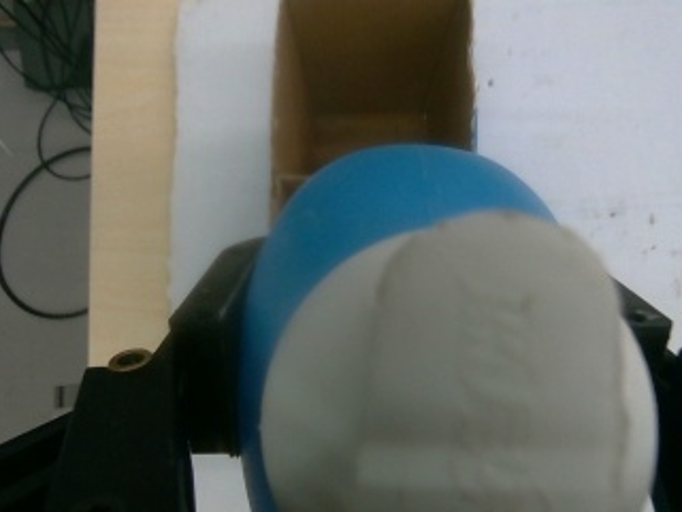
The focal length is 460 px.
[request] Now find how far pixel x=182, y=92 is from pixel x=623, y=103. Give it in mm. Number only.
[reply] 377
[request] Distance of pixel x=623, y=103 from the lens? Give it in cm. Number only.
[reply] 38.1
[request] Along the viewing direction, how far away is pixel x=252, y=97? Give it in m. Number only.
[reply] 0.398
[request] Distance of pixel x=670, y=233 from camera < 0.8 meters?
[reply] yes
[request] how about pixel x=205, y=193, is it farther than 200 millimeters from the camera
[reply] yes
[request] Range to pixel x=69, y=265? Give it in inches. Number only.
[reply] 39.9
